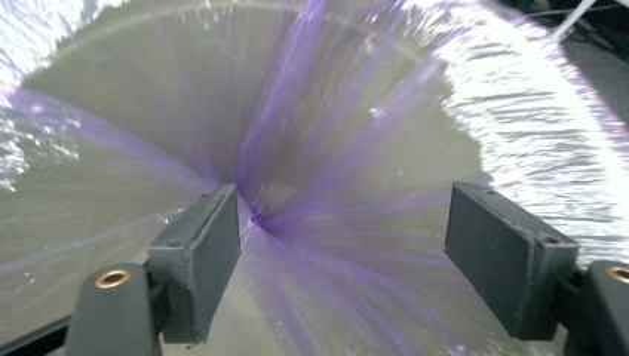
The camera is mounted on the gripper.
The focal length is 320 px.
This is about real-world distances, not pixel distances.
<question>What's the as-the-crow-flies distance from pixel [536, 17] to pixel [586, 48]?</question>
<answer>0.28 metres.</answer>
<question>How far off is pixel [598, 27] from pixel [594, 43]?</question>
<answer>0.07 metres.</answer>
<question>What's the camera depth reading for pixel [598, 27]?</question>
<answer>1.52 metres.</answer>
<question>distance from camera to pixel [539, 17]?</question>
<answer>1.55 metres.</answer>
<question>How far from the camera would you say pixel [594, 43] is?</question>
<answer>1.55 metres.</answer>
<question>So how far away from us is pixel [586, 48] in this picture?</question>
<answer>1.53 metres.</answer>
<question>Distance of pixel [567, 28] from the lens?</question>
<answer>1.46 metres.</answer>
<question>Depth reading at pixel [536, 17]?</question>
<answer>1.55 metres.</answer>
